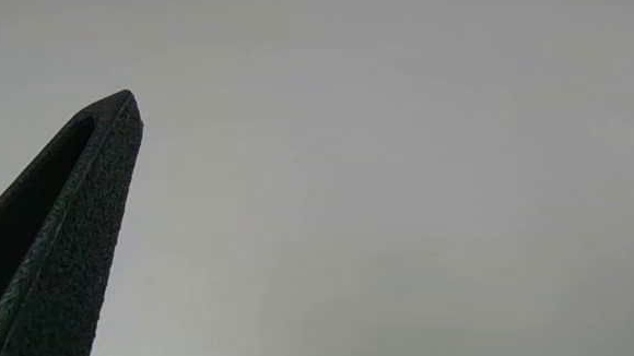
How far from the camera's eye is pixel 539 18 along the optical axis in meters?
0.383

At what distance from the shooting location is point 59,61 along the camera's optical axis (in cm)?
36.9

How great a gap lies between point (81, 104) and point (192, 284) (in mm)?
125

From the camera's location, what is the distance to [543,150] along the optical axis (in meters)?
0.308

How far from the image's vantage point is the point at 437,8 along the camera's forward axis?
1.290ft

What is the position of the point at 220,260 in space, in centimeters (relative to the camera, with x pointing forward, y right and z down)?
(27.4, -3.6, 3.1)

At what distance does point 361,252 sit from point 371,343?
1.55 inches

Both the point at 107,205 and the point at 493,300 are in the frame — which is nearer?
the point at 107,205

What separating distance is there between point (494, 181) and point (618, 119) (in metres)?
0.076

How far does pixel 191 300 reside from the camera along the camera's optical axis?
0.262 m

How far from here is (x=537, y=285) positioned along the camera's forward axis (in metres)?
0.258

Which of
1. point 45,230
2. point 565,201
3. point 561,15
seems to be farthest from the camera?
point 561,15

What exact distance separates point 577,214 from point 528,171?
0.029m

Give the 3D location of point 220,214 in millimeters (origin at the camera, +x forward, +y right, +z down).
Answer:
(290, -38, 14)

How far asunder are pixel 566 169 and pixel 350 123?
98mm

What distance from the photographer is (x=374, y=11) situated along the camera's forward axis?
39.3 centimetres

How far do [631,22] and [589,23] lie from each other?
0.024 metres

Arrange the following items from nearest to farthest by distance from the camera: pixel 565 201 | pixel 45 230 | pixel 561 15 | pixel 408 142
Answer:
pixel 45 230 < pixel 565 201 < pixel 408 142 < pixel 561 15

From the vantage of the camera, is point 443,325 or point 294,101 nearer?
point 443,325

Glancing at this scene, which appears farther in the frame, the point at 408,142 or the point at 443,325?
the point at 408,142

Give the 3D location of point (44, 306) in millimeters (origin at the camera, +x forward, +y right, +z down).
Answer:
(86, -32, 15)

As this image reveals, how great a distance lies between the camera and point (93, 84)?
1.163ft

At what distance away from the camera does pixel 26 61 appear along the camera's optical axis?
14.58 inches
